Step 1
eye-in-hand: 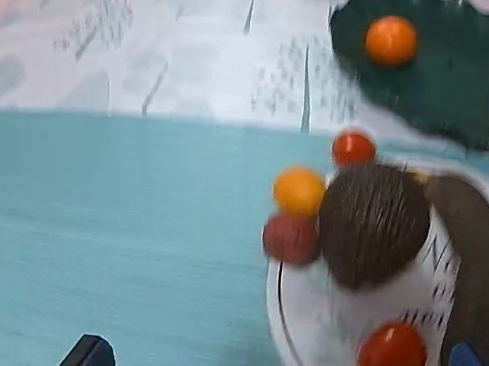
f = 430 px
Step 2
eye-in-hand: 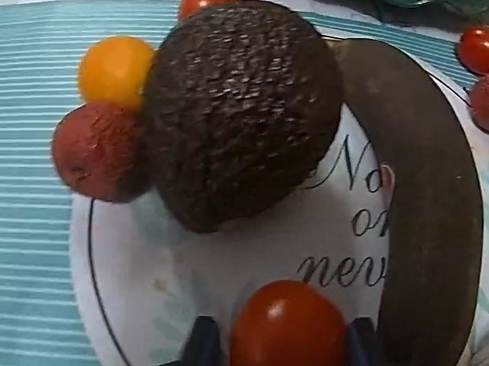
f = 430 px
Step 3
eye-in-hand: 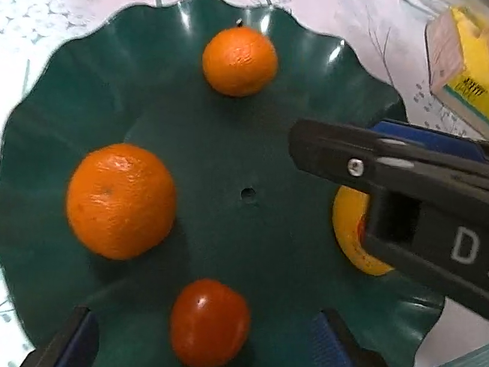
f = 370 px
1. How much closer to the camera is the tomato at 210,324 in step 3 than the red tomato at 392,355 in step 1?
59mm
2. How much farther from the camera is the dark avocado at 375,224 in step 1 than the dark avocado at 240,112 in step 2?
104mm
